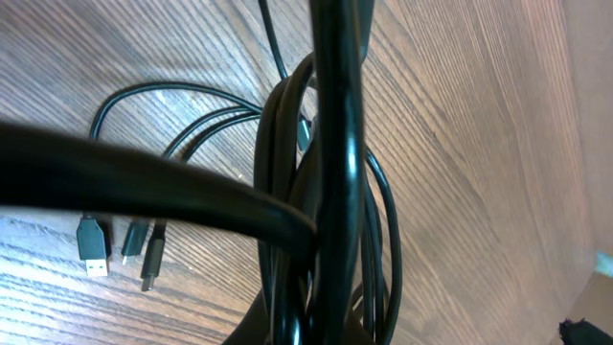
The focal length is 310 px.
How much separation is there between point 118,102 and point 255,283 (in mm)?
177

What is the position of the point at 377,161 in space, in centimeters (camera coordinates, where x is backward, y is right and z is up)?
(-31.1, 7.0, 1.1)

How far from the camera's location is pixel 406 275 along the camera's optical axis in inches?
15.06

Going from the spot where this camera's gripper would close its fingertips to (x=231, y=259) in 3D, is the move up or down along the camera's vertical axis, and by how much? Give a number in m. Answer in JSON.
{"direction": "down", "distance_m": 0.037}

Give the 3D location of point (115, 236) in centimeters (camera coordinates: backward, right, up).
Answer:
(-20.6, -12.8, -4.2)

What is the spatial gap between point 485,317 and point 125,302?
21.86 inches

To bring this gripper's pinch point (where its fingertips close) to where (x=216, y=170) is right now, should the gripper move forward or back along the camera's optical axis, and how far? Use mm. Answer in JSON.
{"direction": "forward", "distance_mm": 135}

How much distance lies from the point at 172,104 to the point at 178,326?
0.17 meters

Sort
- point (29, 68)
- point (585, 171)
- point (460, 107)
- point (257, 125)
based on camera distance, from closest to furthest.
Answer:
point (29, 68) < point (257, 125) < point (460, 107) < point (585, 171)

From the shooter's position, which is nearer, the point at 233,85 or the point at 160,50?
the point at 160,50

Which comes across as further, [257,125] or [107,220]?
[257,125]

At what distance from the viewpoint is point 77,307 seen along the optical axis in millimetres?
205

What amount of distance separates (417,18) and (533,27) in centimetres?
21.6

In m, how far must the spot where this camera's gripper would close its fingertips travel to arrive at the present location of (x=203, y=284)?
0.18

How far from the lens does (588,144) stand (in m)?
0.56

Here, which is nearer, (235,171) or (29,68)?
(29,68)

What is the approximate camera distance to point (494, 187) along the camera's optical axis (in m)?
0.44

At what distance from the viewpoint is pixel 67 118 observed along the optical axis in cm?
17.8

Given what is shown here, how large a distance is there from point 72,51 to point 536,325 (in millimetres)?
899

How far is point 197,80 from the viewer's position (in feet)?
0.68

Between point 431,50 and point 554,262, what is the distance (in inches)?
23.08

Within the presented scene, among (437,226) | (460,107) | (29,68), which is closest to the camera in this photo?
(29,68)

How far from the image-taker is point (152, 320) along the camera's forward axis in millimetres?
233

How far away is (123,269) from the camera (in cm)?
21.4

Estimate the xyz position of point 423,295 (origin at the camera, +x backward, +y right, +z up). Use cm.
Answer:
(-41.4, 15.5, -16.4)

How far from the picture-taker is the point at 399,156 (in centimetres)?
32.5

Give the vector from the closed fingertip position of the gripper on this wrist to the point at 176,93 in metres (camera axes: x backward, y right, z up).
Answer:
(-0.108, -0.085, 0.086)
